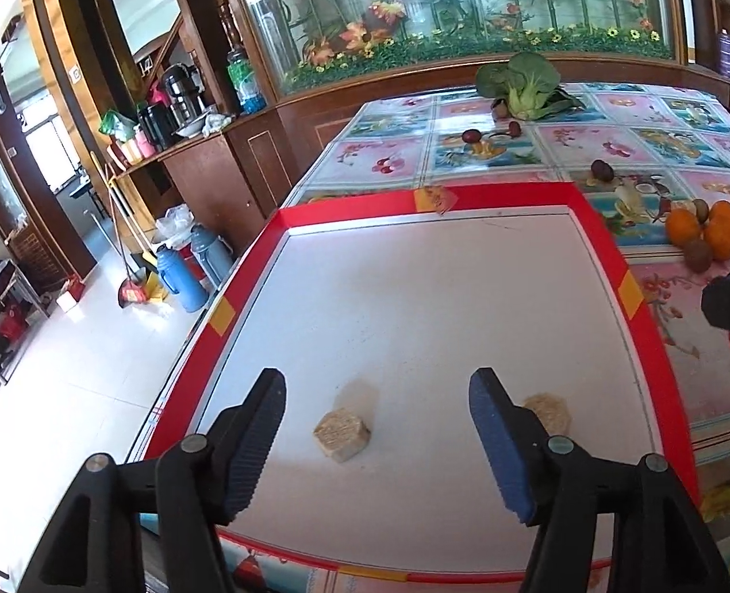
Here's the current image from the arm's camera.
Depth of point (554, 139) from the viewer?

365 mm.

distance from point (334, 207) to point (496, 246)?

141 mm.

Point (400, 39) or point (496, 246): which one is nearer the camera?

Point (496, 246).

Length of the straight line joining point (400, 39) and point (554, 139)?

1081 mm.

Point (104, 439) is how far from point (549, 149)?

1795 mm.

